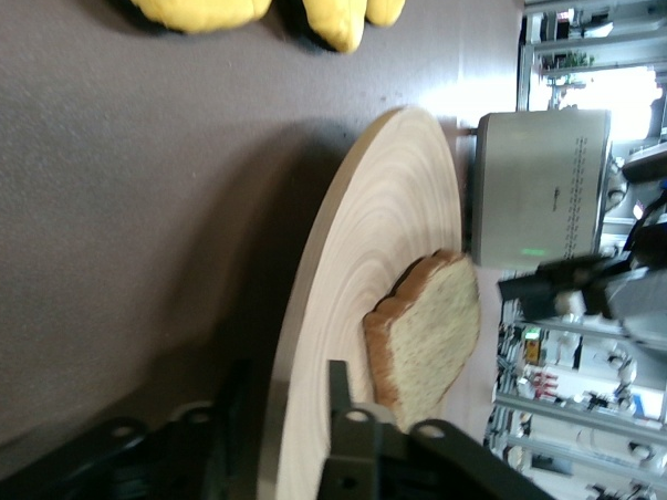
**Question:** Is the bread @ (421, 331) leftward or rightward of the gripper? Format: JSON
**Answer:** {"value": "right"}

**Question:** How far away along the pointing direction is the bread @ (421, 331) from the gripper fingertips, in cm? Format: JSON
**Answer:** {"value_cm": 14.3}

